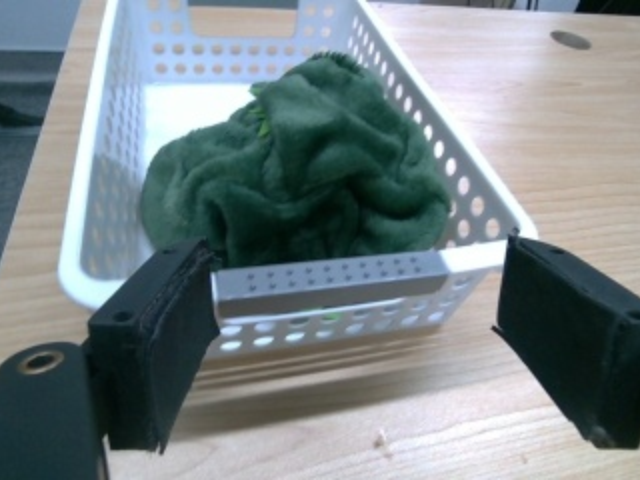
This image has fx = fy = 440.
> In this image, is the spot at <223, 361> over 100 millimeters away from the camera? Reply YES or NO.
YES.
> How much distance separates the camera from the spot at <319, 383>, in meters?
0.199 meters.
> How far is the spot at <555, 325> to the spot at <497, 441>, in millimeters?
136 millimeters.
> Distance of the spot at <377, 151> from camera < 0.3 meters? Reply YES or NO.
YES.
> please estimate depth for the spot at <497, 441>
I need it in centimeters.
19.2 centimeters.
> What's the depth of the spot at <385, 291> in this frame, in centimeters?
15.2 centimeters.
